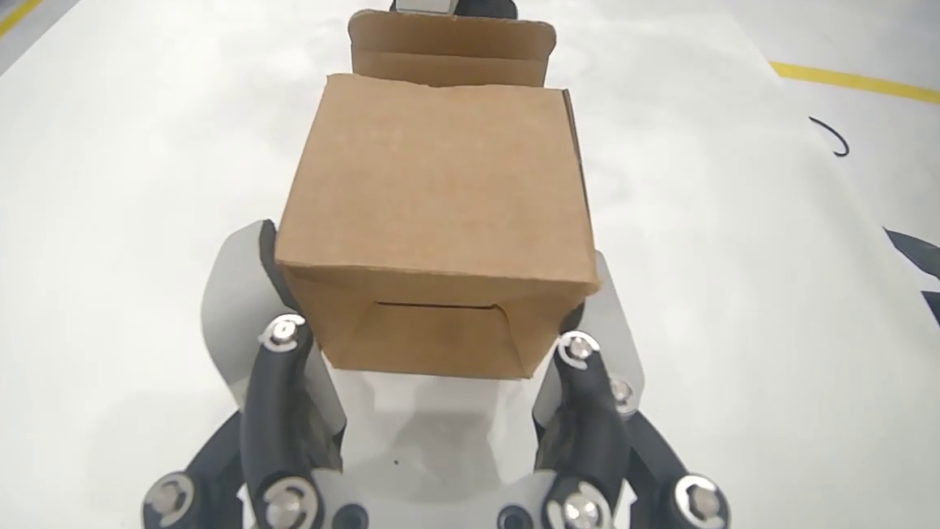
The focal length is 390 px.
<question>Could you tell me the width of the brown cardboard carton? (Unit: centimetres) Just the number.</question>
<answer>7.9</answer>
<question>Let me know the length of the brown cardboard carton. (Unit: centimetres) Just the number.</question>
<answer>12.3</answer>
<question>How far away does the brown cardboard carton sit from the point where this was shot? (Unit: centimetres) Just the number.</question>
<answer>10.6</answer>
